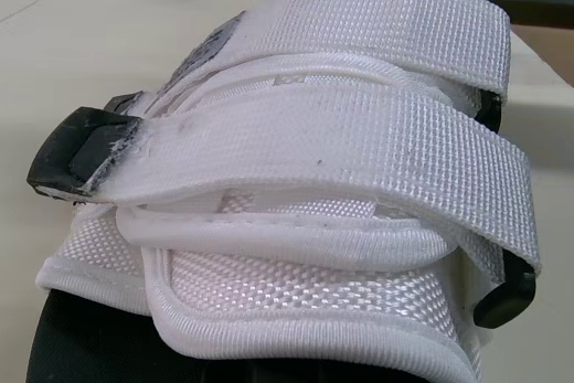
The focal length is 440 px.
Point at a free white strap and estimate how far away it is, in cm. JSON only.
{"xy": [388, 144], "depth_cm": 6.9}
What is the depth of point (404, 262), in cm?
6.4
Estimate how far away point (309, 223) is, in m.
0.063
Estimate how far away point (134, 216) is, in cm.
8.5
